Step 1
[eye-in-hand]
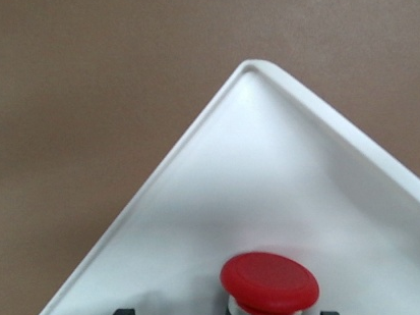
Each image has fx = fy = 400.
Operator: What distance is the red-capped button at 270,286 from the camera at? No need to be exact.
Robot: 15 cm
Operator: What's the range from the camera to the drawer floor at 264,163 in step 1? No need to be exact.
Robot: 15 cm
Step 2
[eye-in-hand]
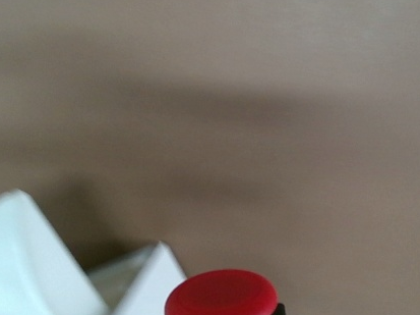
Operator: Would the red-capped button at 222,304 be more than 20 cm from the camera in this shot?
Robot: no
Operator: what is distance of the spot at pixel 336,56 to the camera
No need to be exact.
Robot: 42 cm
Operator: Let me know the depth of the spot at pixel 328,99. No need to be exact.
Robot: 43 cm
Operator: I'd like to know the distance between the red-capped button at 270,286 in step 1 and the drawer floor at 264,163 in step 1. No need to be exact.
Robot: 5 cm
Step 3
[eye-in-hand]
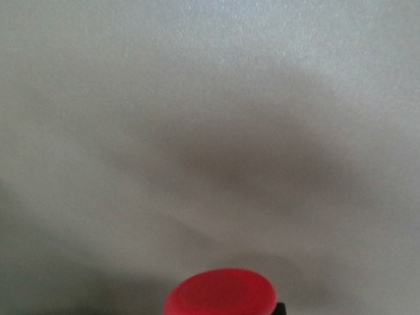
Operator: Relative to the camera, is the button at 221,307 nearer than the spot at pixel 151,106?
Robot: yes
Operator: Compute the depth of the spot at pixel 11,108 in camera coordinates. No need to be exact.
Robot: 19 cm
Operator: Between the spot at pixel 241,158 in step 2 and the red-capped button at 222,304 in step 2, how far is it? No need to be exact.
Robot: 35 cm
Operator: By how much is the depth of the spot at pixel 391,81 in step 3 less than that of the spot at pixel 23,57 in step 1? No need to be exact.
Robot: 17 cm
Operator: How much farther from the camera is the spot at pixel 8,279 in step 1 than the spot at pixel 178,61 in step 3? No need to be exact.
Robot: 19 cm
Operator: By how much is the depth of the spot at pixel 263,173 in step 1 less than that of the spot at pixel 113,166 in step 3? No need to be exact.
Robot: 3 cm
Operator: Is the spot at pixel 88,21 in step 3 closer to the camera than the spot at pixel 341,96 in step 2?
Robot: yes
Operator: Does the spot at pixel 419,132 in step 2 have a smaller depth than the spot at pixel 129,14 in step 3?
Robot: no
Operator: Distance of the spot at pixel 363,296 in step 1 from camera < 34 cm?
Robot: yes
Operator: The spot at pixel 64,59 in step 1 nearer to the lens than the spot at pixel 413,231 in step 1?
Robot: no
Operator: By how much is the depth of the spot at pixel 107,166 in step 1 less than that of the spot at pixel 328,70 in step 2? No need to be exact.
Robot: 9 cm
